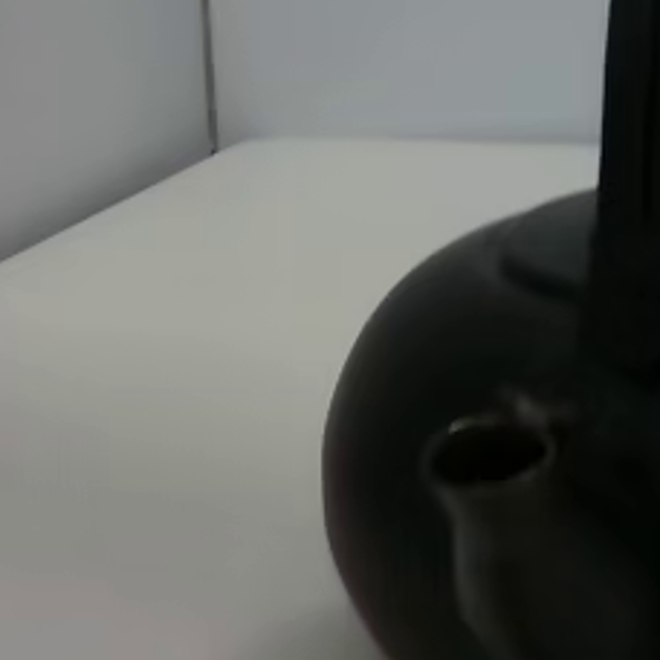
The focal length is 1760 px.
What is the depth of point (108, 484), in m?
0.45
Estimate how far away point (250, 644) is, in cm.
36.7
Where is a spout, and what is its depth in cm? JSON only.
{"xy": [557, 603], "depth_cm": 24.6}
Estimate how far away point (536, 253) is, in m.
0.30
